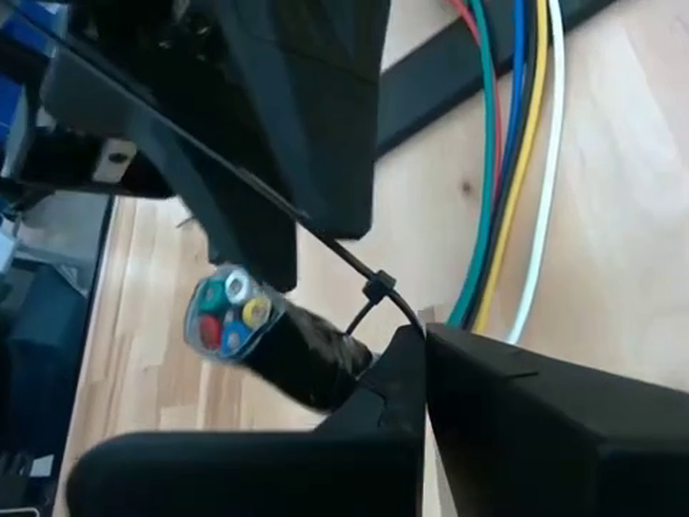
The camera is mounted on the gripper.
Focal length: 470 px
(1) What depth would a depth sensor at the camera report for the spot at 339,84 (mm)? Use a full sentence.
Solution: From the lens, the spot at 339,84 is about 97 mm away.
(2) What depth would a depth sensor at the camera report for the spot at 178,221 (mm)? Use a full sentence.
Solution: From the lens, the spot at 178,221 is about 429 mm away.
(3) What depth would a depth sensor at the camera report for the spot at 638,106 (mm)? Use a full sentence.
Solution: From the lens, the spot at 638,106 is about 201 mm away.
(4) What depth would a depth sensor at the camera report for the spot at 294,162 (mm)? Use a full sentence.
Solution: From the lens, the spot at 294,162 is about 90 mm away.
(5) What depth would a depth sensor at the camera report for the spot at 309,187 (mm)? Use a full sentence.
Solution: From the lens, the spot at 309,187 is about 88 mm away.
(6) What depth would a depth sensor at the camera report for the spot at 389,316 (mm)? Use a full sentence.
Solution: From the lens, the spot at 389,316 is about 250 mm away.
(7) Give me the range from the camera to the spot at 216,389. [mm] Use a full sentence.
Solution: Along the camera's viewing axis, the spot at 216,389 is 321 mm out.
